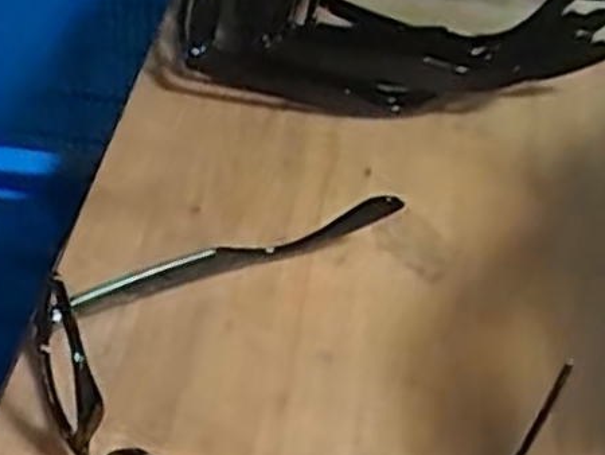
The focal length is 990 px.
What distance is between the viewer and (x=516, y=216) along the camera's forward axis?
1.472 ft

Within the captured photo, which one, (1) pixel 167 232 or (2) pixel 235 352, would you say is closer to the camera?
(2) pixel 235 352

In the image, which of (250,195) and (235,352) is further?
(250,195)

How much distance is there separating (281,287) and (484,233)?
0.101 m

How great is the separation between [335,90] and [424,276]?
0.111 meters

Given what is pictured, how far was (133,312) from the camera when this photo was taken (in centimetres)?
38.2

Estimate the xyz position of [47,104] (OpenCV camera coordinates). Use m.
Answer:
(-0.253, -0.122, 0.974)

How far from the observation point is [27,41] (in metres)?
0.944

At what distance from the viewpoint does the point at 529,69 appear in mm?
507

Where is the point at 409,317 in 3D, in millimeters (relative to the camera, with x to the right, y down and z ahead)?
(43, 36, 398)

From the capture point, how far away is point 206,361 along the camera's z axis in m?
0.366

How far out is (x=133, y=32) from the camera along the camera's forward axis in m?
0.929

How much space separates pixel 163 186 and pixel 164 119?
1.96 inches

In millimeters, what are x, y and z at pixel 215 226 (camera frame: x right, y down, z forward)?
(-37, 0, 414)

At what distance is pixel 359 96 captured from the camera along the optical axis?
48.2 centimetres

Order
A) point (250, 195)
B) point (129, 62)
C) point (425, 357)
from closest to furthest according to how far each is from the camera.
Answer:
point (425, 357), point (250, 195), point (129, 62)

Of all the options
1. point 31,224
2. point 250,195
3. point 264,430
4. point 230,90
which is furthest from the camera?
point 31,224

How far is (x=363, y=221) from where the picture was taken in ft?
1.347

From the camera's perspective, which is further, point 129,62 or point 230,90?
point 129,62

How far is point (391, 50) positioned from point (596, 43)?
0.106 meters

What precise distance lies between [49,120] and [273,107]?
54.4 cm

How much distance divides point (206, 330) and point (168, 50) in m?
0.180

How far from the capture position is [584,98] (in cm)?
52.3
